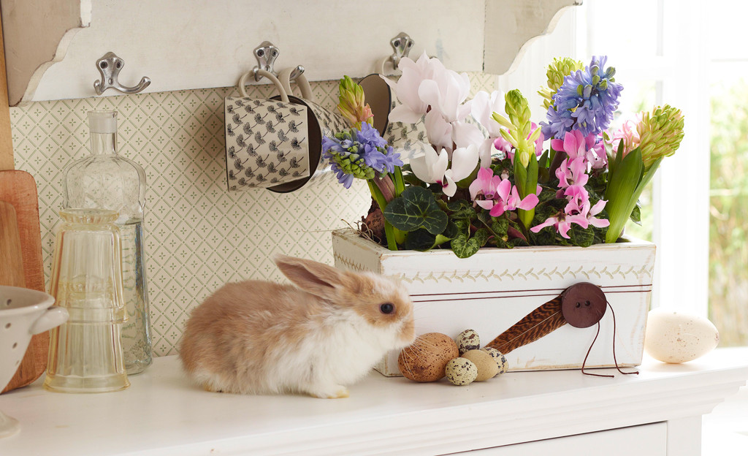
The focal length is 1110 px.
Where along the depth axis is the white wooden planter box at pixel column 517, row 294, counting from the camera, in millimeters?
Roughly 1095 mm from the viewpoint.
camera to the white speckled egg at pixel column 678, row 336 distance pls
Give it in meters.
Depth: 1.134 m.
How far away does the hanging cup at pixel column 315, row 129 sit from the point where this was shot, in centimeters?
The depth is 119.1 cm.
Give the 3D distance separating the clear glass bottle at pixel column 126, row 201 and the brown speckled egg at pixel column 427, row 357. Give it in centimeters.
About 35.2 cm apart.
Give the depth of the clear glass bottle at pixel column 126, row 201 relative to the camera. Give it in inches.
45.1 in, roughly.
